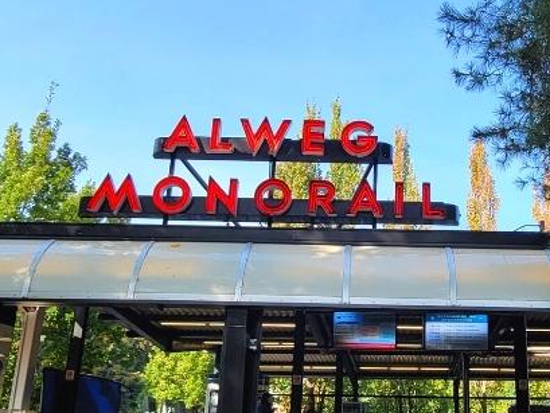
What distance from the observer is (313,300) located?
25.9 ft

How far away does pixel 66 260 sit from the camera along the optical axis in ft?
28.5

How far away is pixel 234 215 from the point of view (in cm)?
1094

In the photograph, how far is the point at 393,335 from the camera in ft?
38.2

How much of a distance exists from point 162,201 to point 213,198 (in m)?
0.76

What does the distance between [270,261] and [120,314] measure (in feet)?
19.1

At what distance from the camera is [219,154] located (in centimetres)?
1245

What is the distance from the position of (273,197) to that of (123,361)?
1993cm

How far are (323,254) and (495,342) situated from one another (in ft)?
24.7

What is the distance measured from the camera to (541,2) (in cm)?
594

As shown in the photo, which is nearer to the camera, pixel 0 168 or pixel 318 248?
pixel 318 248

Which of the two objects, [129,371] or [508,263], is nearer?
[508,263]

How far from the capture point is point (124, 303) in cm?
827

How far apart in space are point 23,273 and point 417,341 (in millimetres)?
10335

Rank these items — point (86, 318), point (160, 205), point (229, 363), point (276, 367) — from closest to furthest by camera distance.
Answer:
1. point (229, 363)
2. point (160, 205)
3. point (86, 318)
4. point (276, 367)

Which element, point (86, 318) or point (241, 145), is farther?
point (86, 318)

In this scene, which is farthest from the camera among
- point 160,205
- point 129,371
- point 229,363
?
point 129,371

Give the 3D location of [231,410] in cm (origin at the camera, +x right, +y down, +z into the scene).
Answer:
(-47, 229, 797)

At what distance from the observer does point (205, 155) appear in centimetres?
1242

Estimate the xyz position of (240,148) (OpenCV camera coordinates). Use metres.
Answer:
(-0.58, -0.99, 12.40)

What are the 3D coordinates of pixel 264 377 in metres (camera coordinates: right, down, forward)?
(-0.39, 6.69, 27.75)

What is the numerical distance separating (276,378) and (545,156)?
29235mm

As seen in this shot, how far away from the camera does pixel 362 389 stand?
126 feet
